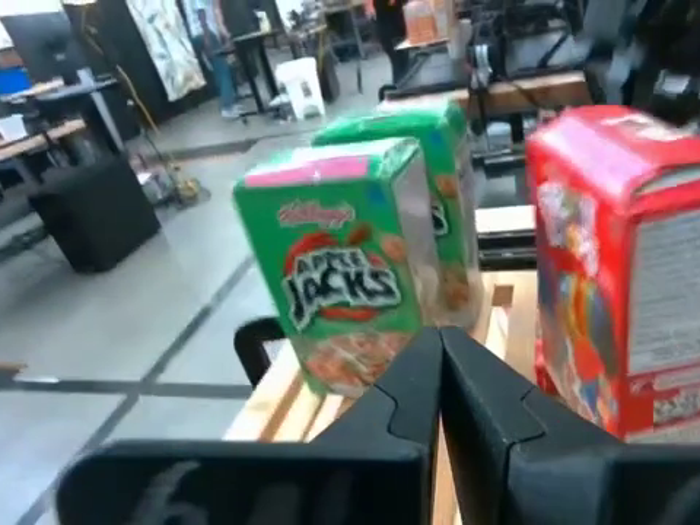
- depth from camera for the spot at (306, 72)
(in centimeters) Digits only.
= 497.8
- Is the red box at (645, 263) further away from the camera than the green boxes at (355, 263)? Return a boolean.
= false
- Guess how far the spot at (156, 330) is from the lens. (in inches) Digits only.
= 93.3
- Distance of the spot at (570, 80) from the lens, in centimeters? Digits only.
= 130.9
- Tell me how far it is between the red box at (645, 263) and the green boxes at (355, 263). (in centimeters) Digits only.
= 11.5
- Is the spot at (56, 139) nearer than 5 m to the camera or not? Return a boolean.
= true
